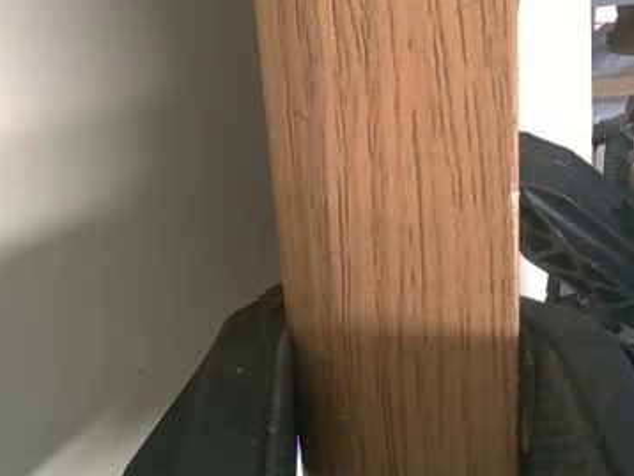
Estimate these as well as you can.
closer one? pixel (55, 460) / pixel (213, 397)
Pixel (213, 397).
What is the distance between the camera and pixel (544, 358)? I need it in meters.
0.073 m.
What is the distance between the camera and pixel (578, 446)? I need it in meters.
0.064 m.
